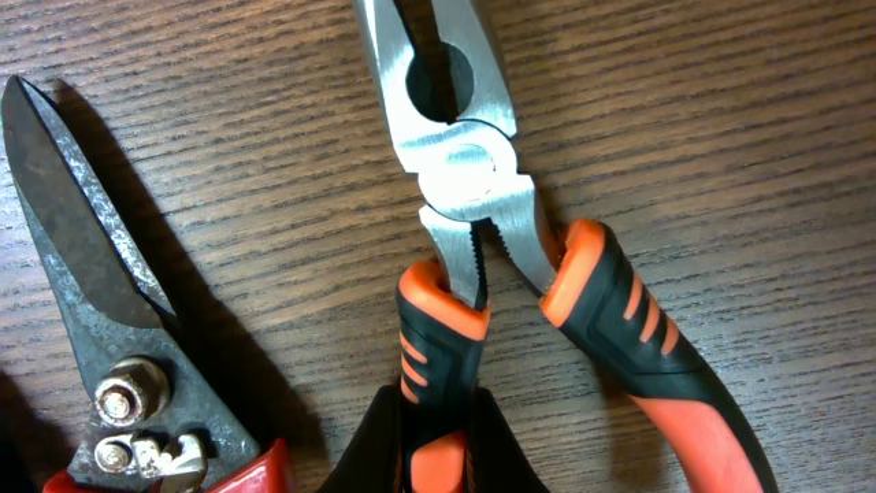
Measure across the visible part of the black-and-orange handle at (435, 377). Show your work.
Physical size ~ 1.3 cm
Endpoints: (401, 377), (475, 377)
Size in the image = 475 - 401 = 74 px
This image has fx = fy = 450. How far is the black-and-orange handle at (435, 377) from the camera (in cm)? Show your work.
Distance from the camera = focal length * physical size / size in the image = 450 * 1.3 / 74 = 7.9 cm
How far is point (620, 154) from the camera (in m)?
0.087
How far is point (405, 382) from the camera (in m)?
0.078
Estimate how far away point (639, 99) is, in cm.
8.4
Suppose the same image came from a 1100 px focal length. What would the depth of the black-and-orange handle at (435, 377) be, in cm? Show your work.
Distance from the camera = focal length * physical size / size in the image = 1100 * 1.3 / 74 = 19.3 cm
